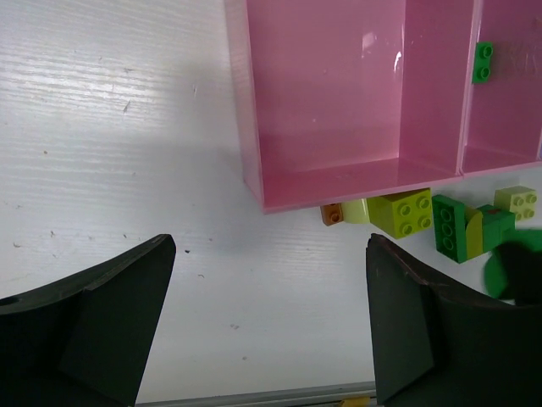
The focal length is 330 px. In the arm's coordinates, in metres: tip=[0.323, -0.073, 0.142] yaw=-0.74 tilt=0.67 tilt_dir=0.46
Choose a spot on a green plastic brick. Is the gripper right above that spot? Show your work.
Green plastic brick: at (484, 48)
Where the gripper would land: (221, 185)
Offset right in the image ~ 0.214 m
Offset up in the image ~ 0.110 m
Image right, in the arm's axes = (cos(yaw), sin(yaw)) = (cos(-0.74), sin(-0.74)) = (0.738, -0.674)
Image up, in the arm's axes = (-sin(yaw), cos(yaw)) = (0.674, 0.738)
Move = offset right * image right + offset up * image up = 0.214 * (0.738, -0.674) + 0.110 * (0.674, 0.738) = (0.232, -0.063) m
Target = tip + move = (0.323, -0.073) + (0.232, -0.063) = (0.555, -0.136) m
Length of the move = sqrt(0.232**2 + (-0.063)**2) = 0.240 m
Lined up (within 0.02 m)? 0.240 >= 0.02, so no
